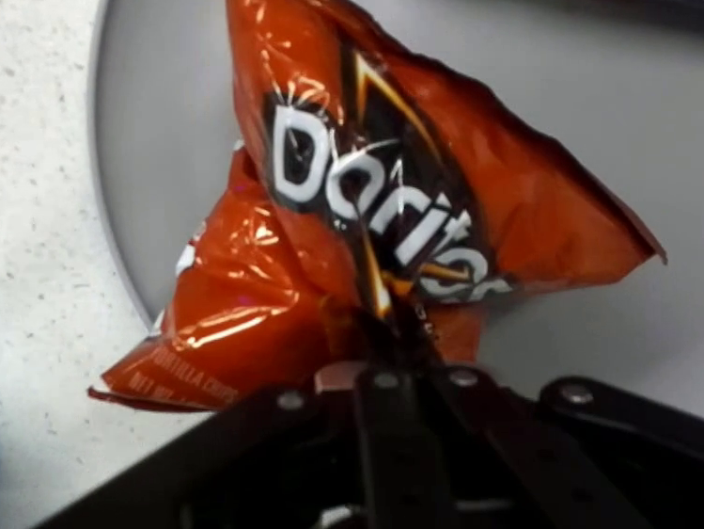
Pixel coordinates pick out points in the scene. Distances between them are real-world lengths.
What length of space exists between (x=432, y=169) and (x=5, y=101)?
0.514 ft

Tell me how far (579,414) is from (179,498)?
0.07 metres

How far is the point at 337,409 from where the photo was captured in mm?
123

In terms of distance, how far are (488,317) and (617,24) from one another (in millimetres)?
100

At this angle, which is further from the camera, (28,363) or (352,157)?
(28,363)

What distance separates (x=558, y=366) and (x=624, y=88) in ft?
0.32

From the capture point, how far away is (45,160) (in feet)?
0.74

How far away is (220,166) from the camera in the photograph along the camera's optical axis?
226mm

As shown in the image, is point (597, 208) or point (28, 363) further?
point (28, 363)

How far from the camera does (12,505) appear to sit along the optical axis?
10.85 inches

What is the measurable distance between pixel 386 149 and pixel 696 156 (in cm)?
13.5

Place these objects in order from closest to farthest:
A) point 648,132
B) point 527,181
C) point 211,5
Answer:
point 527,181 < point 211,5 < point 648,132

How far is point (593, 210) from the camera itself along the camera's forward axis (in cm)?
15.9

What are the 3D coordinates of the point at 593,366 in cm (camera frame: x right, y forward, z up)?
(8.4, 25.5, -3.6)

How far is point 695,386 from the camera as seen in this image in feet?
0.84

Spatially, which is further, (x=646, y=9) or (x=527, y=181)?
(x=646, y=9)

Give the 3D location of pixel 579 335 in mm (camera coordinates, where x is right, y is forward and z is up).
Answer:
(78, 251, -25)

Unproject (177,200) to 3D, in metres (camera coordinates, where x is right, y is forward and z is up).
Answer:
(-0.059, 0.226, 0.021)

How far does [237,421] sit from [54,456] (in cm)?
19.3

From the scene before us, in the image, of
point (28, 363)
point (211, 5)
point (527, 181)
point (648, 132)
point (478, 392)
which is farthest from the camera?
point (28, 363)

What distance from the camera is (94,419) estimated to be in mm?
262

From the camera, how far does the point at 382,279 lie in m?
0.15

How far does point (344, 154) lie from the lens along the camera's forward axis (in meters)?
0.14
